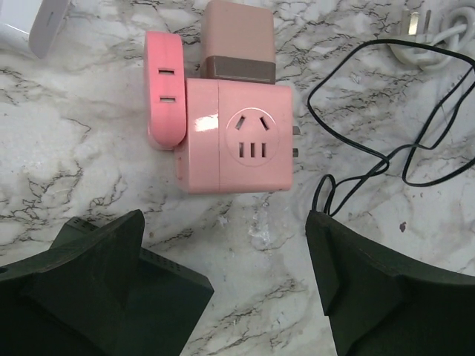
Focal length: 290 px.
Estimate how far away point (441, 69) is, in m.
0.271
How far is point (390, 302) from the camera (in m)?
0.072
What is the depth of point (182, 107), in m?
0.139
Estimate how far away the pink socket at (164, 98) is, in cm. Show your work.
True span: about 5.5 cm
Endpoints: (162, 33), (167, 149)
Apparent span = sqrt((167 - 162)^2 + (149 - 33)^2) = 116 px
Distance = focal length * true span / apparent span = 290 * 5.5 / 116 = 13.8 cm
